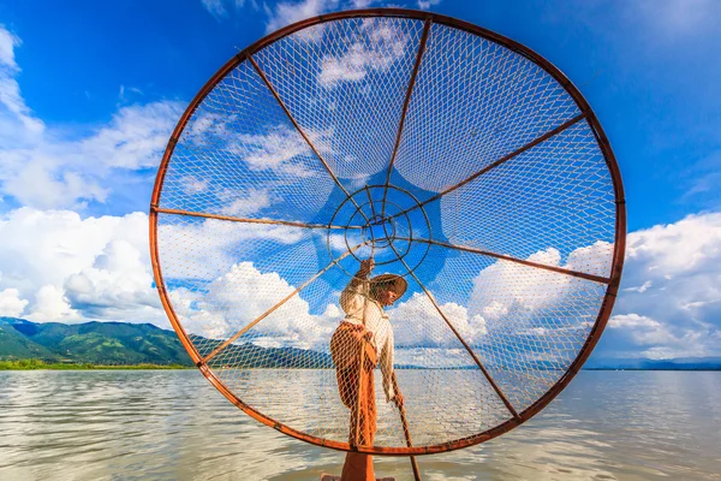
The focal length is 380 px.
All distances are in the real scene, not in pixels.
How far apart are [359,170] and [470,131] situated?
110cm

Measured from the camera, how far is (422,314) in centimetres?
366

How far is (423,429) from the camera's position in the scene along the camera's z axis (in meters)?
3.53

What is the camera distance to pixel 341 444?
96.0 inches

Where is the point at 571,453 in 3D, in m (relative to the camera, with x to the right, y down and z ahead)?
(4.56, 4.61, 8.20)

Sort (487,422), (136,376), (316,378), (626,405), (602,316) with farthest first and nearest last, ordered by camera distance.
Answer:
1. (136,376)
2. (626,405)
3. (316,378)
4. (487,422)
5. (602,316)

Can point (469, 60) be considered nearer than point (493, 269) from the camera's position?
Yes

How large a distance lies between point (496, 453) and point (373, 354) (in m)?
6.43

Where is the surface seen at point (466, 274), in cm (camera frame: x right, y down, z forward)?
(103, 33, 366)

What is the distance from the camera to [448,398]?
3314 mm

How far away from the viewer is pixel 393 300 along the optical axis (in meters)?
3.82

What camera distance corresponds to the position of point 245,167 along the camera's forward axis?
11.1ft

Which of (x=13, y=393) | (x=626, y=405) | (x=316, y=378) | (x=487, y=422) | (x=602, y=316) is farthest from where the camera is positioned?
(x=13, y=393)

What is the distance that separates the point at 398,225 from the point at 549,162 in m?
1.54

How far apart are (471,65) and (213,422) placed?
39.0 ft

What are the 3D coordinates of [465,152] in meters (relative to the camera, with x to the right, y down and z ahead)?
(0.95, -0.80, 3.43)

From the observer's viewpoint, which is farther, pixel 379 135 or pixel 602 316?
pixel 379 135

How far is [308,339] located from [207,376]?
101 cm

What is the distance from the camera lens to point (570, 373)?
8.14 feet

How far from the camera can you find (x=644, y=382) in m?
47.3

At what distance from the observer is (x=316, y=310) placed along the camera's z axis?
148 inches

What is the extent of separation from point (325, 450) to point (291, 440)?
132 centimetres

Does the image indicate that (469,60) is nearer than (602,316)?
No
